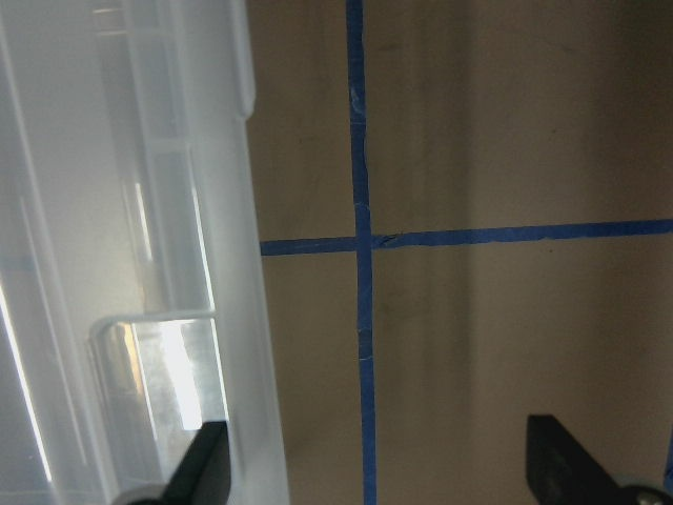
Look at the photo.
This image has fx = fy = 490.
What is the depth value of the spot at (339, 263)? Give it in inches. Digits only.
12.9
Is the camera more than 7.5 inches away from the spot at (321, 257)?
yes
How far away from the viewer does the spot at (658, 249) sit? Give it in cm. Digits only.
33.3
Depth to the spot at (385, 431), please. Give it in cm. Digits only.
36.3
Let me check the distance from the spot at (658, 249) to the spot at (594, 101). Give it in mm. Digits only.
113
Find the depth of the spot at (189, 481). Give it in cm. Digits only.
11.3
